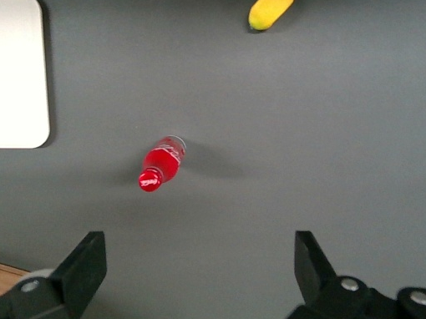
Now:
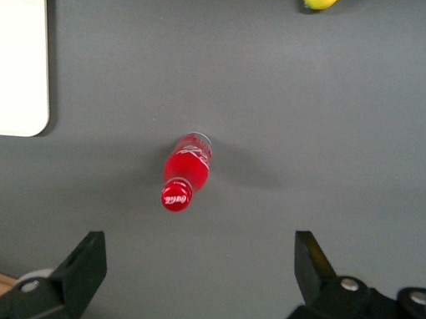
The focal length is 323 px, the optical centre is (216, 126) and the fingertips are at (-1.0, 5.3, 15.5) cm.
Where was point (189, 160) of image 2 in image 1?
[161, 155]
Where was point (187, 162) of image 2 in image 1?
[160, 156]
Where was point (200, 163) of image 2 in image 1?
[171, 157]
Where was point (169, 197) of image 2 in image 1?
[144, 180]
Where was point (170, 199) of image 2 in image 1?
[145, 182]
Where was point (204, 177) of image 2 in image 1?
[175, 168]
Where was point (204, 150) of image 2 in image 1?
[176, 148]
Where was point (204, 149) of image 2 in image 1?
[176, 147]
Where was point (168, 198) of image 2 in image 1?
[143, 181]
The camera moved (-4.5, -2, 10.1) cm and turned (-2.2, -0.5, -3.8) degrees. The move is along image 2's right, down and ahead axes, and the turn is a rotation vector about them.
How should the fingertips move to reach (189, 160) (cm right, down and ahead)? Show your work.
In image 1: (161, 155)
Lens distortion: small
With the camera's turn undone = (161, 155) rotated by (2.2, 0.5, 3.8) degrees = (163, 139)
Disparity in x = 163 - 189 = -26 px
Pixels from centre = 163 - 216 = -53 px
Depth = (focal length * move right - pixels from centre * move ahead) / disparity = (323 * (-4.5) - (-53) * 10.1) / (-26) = (-1453.5 - (-535.3)) / (-26) = -918.2 / (-26) = 35.3 cm
Right of the camera = (x - centre x) * depth / focal length = (189 - 216) * 35.3 / 323 = -3.0 cm
Down from the camera = (y - centre y) * depth / focal length = (160 - 126) * 35.3 / 323 = 3.7 cm
Offset = (right, down, depth) - fingertips = (-3.0, 3.7, 35.3) - (-1.0, 5.3, 15.5) = (-2.0, -1.6, 19.8) cm
Between the fingers? no
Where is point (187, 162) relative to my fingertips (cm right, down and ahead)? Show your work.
In image 1: (160, 156)
Lens distortion: small
With the camera's turn undone = (160, 156) rotated by (2.2, 0.5, 3.8) degrees = (162, 140)
Disparity in x = 162 - 187 = -25 px
Pixels from centre = 162 - 216 = -54 px
Depth = (focal length * move right - pixels from centre * move ahead) / disparity = (323 * (-4.5) - (-54) * 10.1) / (-25) = (-1453.5 - (-545.4)) / (-25) = -908.1 / (-25) = 36.3 cm
Right of the camera = (x - centre x) * depth / focal length = (187 - 216) * 36.3 / 323 = -3.3 cm
Down from the camera = (y - centre y) * depth / focal length = (162 - 126) * 36.3 / 323 = 4.0 cm
Offset = (right, down, depth) - fingertips = (-3.3, 4.0, 36.3) - (-1.0, 5.3, 15.5) = (-2.3, -1.3, 20.8) cm
Between the fingers? no
